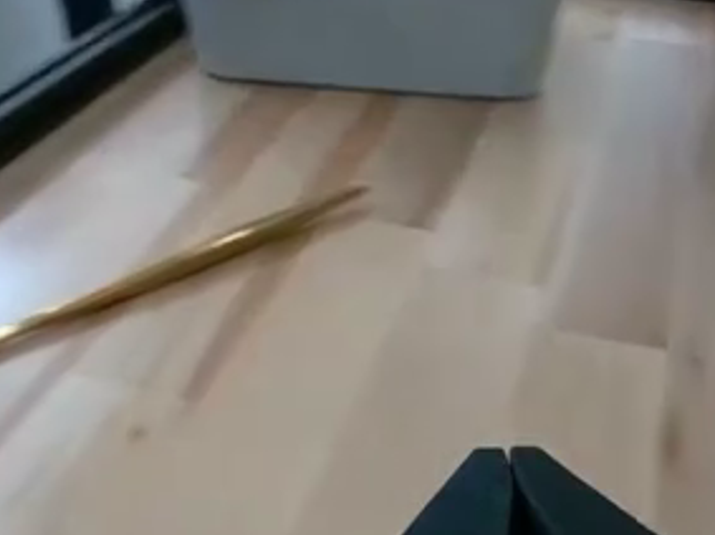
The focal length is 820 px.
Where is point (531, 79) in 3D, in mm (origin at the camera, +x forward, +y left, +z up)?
(414, -88, 94)

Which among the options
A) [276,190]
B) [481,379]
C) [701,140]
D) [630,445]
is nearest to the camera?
[630,445]

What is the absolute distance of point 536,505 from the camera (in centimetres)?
8.2

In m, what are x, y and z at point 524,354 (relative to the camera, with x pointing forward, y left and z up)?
(0.262, -0.054, -0.028)

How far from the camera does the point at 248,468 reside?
227mm

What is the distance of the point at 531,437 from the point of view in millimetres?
232

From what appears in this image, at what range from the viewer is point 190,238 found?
1.052 ft

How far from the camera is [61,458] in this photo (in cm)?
23.2

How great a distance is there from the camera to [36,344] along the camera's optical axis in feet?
0.892

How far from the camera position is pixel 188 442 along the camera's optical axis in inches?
9.24

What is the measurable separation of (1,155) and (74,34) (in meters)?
0.197

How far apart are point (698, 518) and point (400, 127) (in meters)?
0.242

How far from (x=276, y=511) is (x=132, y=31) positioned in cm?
31.4

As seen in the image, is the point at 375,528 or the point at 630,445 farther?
the point at 630,445

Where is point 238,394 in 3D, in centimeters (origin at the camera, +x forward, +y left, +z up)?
(25.1, 3.6, -3.9)

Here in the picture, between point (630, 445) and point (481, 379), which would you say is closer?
point (630, 445)

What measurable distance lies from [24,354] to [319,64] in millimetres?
216

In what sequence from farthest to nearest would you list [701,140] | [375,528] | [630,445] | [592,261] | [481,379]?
1. [701,140]
2. [592,261]
3. [481,379]
4. [630,445]
5. [375,528]

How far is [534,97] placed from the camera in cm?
42.3

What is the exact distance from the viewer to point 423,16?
392 millimetres

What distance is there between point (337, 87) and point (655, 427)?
25.6 cm

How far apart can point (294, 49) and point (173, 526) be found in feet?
0.874
